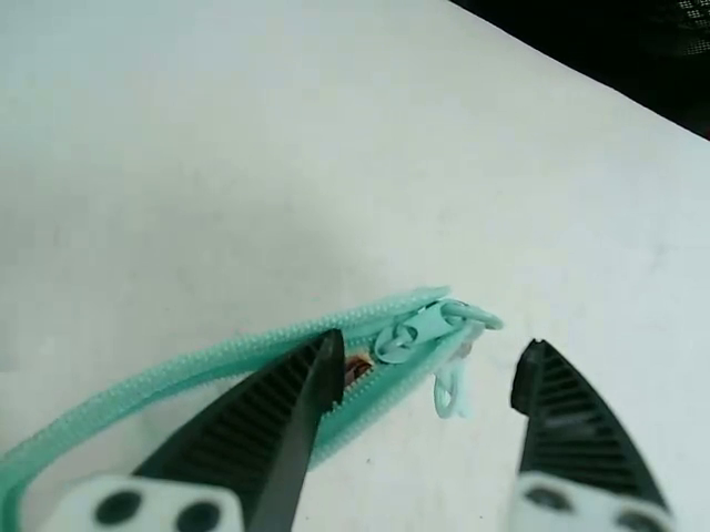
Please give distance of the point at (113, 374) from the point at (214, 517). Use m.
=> 0.283 m
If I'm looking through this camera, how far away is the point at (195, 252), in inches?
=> 13.8 in
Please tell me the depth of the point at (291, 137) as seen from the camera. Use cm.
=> 38.7 cm
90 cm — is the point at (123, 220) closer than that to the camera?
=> yes
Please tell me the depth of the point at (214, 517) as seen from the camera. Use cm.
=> 7.3 cm
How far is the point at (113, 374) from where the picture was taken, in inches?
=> 12.5 in
